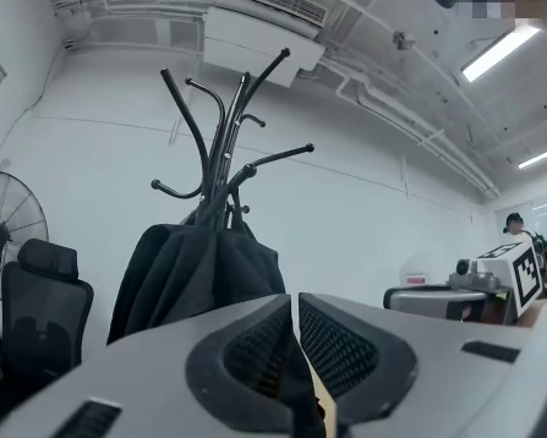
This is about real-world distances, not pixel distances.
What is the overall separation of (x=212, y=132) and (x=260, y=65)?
0.751 metres

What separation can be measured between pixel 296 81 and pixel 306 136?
76.0 centimetres

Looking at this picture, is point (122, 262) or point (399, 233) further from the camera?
point (399, 233)

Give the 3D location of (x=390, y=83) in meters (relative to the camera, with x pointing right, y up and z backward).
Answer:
(1.376, 1.588, -1.585)

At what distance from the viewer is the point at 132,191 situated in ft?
3.752

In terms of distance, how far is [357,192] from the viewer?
1702 mm

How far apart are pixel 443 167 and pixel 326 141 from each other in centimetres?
266.5

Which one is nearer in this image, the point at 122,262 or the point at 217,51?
the point at 122,262

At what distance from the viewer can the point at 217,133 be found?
38.6 centimetres

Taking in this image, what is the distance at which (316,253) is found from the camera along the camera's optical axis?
1.450 metres

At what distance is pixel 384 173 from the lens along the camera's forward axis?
6.197 feet

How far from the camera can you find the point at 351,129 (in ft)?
6.049

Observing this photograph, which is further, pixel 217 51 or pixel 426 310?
pixel 217 51

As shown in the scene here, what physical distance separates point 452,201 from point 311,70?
3.181m

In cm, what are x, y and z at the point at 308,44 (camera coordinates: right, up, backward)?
(25.7, 138.5, -108.0)

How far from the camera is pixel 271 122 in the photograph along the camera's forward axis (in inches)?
60.96

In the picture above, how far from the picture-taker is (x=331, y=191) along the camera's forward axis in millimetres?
1598

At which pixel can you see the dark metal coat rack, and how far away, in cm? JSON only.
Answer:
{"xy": [225, 141], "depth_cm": 37.0}

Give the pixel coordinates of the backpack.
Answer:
[197, 277]
